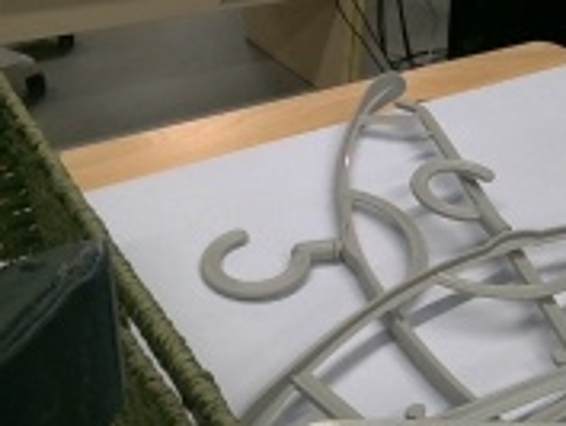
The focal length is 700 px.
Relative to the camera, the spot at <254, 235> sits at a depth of 442 mm.
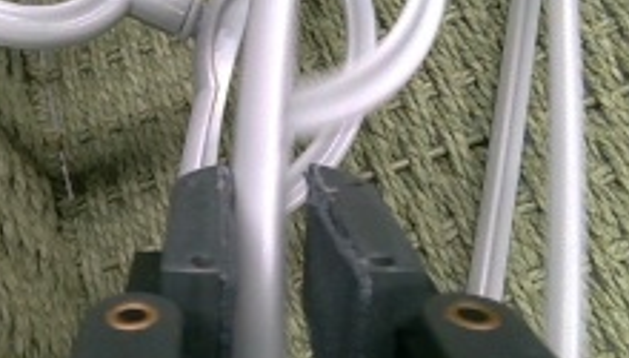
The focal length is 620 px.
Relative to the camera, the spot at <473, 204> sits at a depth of 206 mm.
